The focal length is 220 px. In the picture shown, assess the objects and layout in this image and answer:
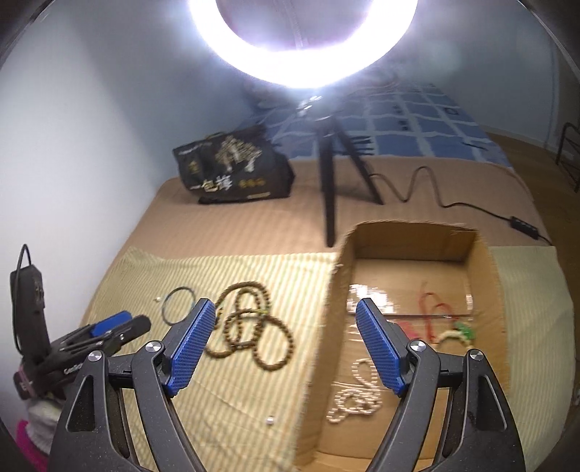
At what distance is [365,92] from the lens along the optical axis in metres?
0.780

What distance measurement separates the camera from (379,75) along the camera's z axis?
696 millimetres

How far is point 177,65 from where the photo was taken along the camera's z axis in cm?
54.9

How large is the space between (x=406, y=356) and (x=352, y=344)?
0.165 m

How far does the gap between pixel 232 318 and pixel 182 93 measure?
77.7cm

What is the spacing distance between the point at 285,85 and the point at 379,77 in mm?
815

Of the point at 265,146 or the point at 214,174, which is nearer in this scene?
the point at 265,146

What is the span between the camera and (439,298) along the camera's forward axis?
0.681 ft

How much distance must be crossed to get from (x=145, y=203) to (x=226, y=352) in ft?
1.774

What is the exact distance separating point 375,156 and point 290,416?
0.487 metres

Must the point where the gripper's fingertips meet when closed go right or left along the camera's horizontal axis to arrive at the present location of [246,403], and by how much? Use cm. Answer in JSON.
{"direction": "left", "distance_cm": 4.5}

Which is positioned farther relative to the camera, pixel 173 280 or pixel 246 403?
pixel 173 280

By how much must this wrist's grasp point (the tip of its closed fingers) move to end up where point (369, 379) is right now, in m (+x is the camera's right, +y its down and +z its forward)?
(0.083, 0.102, 0.052)

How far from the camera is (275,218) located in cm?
39.1

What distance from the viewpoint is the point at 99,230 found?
1.427ft

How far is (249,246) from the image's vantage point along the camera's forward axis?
36.2 centimetres

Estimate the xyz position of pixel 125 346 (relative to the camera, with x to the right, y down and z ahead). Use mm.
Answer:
(-282, 185, 287)

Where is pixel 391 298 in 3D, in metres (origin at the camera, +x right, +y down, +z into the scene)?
(0.121, 0.066, 0.229)

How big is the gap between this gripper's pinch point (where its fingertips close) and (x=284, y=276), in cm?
17.2

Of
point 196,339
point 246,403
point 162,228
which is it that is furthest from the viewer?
point 162,228

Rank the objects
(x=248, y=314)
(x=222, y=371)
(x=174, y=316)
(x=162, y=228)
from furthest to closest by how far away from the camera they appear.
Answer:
1. (x=162, y=228)
2. (x=174, y=316)
3. (x=248, y=314)
4. (x=222, y=371)

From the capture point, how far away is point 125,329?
0.164 meters

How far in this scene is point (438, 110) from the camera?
1.921 feet

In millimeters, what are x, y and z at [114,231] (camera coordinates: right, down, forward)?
(-469, -27, 481)

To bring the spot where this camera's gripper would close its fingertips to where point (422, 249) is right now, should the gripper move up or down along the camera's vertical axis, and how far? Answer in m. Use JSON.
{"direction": "up", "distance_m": 0.026}

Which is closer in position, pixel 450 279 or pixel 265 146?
pixel 450 279

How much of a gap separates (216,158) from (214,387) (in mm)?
383
